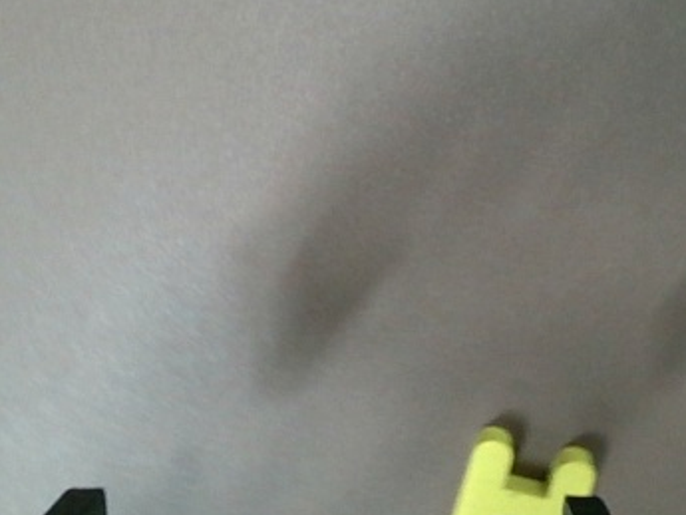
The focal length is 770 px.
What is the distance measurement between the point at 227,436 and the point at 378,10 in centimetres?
11.0

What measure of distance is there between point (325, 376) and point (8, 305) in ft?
0.27

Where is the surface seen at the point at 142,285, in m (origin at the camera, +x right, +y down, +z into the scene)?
(-0.048, 0.007, 0.190)

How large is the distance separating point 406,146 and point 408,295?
3.5 centimetres

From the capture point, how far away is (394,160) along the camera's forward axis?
174 millimetres

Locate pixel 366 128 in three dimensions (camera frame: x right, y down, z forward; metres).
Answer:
(0.006, -0.029, 0.173)

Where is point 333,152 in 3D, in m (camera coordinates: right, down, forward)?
(-0.002, -0.024, 0.175)

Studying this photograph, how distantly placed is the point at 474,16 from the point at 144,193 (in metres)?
0.09

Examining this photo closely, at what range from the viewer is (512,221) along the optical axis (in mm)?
174

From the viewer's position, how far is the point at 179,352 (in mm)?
193

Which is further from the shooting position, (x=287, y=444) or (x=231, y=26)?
(x=287, y=444)

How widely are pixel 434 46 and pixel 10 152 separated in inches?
4.03

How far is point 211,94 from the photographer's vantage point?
0.18 meters

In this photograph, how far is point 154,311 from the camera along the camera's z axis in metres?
0.19

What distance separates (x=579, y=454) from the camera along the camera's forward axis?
184 mm

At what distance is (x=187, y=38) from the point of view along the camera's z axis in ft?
0.57

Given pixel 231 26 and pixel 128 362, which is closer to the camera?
pixel 231 26

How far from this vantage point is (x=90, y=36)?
17.6 centimetres

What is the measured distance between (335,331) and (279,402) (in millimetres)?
24

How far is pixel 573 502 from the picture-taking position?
143mm
